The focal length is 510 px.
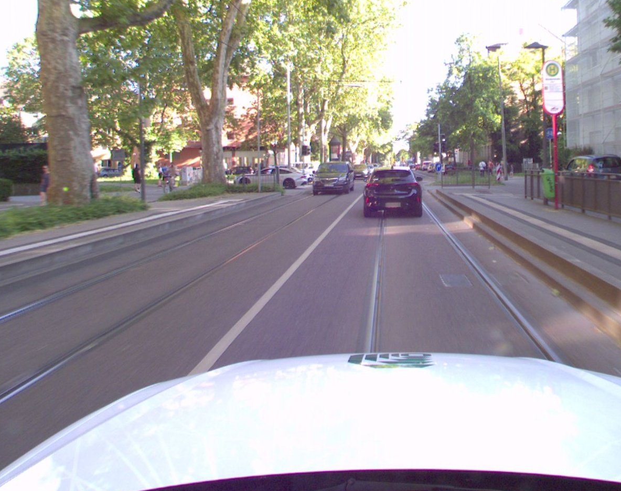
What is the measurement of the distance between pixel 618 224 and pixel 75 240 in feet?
31.7

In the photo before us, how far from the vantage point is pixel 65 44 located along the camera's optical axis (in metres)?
13.2

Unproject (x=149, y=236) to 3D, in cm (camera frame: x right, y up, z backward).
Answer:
(-313, 25, -1099)

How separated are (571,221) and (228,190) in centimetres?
1700

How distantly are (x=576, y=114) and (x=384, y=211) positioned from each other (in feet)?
73.9

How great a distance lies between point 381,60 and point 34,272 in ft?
132

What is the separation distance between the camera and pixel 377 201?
13.7 metres

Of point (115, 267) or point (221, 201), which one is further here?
point (221, 201)

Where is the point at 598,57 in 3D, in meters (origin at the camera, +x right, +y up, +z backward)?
(17.19, 10.85, -26.82)

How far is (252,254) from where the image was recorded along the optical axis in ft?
30.1

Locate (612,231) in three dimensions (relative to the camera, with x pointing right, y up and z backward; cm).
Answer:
(506, 20, -791)

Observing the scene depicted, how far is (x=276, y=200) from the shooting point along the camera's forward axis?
21.8m

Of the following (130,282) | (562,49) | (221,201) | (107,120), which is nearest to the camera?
(130,282)

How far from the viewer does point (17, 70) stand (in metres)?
56.2

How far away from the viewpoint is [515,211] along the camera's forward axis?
37.4 ft

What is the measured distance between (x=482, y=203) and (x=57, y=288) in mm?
10571

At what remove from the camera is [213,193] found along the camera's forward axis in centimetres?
2252

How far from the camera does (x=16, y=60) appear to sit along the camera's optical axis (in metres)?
55.1

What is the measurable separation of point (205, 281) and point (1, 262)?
2.72 metres

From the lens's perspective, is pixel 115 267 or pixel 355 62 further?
pixel 355 62

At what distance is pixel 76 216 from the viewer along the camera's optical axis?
518 inches

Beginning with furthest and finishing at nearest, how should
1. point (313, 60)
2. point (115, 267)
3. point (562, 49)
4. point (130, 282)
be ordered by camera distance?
point (313, 60), point (562, 49), point (115, 267), point (130, 282)

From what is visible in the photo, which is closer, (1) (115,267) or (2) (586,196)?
(1) (115,267)
